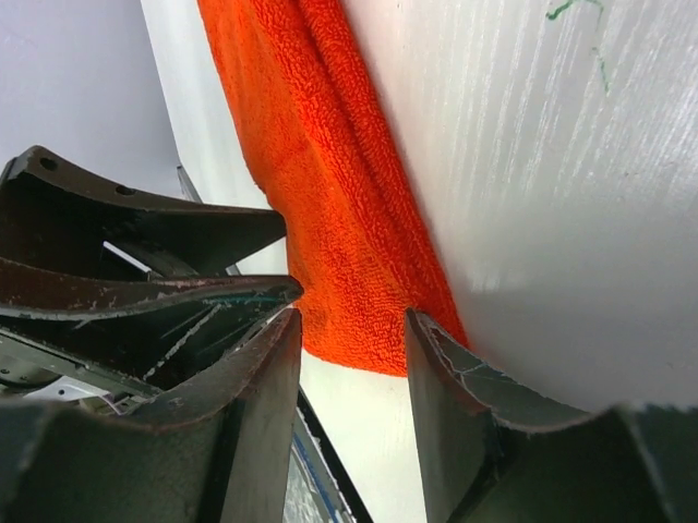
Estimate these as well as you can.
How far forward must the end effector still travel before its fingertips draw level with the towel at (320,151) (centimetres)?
4.6
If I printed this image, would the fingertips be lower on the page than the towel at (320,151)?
yes
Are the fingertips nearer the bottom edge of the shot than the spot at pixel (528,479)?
no
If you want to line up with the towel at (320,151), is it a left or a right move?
left
